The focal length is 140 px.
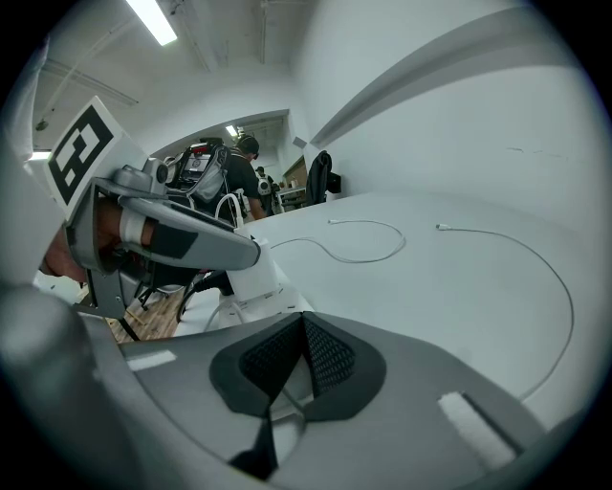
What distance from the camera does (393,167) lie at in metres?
0.954

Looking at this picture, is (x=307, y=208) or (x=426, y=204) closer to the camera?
(x=426, y=204)

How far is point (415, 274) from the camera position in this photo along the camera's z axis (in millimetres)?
166

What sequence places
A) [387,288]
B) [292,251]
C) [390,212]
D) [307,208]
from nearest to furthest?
[387,288] → [292,251] → [390,212] → [307,208]

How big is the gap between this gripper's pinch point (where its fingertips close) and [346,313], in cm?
6.6

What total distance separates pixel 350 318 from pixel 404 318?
0.183 feet

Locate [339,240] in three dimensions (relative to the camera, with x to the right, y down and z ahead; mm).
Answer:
(74, -4, 313)

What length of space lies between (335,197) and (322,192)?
25.76 inches

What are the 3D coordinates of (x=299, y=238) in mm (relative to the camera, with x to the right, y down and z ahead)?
(-18, -10, 371)

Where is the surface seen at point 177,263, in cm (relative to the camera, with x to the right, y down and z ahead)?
(-8.4, 1.4, 7.4)

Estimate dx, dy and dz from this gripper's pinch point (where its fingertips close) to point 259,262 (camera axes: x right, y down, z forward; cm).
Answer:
(-3.7, -3.4, 2.1)

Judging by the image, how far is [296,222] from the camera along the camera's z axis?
1.742 feet

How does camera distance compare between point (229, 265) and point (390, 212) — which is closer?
point (229, 265)

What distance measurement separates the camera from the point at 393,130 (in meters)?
0.807

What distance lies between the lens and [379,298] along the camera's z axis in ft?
0.490

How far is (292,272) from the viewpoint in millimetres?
237

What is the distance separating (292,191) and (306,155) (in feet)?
5.040

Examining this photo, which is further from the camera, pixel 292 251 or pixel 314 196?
pixel 314 196

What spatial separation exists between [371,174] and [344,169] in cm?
54.9

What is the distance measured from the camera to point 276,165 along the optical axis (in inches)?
192.47

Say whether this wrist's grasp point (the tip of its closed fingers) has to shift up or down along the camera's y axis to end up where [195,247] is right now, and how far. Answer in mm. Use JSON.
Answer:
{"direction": "up", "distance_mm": 50}

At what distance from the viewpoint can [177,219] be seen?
69 millimetres

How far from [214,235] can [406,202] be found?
64.7 cm

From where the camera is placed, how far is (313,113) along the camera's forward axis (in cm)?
161.4

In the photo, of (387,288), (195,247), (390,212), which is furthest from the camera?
(390,212)

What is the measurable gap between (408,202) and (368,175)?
96.1 cm

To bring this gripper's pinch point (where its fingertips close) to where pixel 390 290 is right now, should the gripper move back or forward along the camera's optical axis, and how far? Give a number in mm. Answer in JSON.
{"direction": "forward", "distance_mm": 48}
